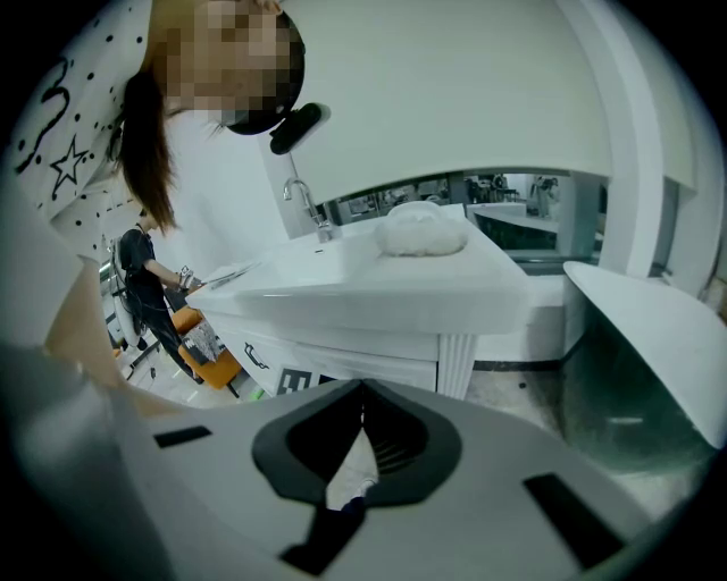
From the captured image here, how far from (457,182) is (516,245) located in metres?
0.89

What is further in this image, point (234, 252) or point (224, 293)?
point (234, 252)

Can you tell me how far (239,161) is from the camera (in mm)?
652

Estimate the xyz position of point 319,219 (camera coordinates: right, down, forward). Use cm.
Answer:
(-17.5, -28.3, 62.0)

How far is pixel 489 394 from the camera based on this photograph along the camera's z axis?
69.9 centimetres

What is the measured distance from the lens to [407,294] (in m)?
0.15

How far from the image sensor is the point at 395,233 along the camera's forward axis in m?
0.30

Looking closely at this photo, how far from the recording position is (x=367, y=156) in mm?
636

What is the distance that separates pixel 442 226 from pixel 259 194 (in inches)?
35.63

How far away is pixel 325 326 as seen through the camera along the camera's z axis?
210 mm

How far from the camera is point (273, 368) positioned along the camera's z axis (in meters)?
0.52

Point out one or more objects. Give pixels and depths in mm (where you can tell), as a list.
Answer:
- white sink counter (375, 284): 170 mm
- square marker tag (293, 381)
- orange chair (210, 367)
- black cabinet handle (256, 354): 517 mm
- white slab (659, 329)
- faucet (323, 230): 638 mm

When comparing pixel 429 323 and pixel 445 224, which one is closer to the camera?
pixel 429 323

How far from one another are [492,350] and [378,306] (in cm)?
97.3

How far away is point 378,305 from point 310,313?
0.309 ft

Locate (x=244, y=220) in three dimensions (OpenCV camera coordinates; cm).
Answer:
(-72.0, -43.2, 85.7)

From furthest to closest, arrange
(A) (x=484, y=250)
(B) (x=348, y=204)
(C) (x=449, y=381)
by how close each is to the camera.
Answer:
(B) (x=348, y=204) > (C) (x=449, y=381) > (A) (x=484, y=250)

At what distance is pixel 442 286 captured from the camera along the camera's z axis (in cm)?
13.6
